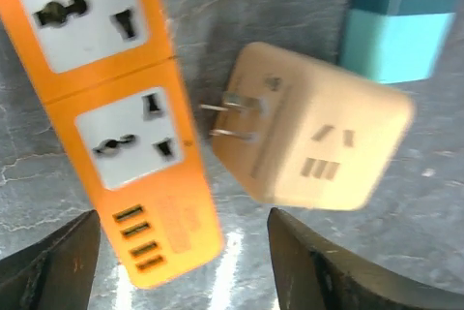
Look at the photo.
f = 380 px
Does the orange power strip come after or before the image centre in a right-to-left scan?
after
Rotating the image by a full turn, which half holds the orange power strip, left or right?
left
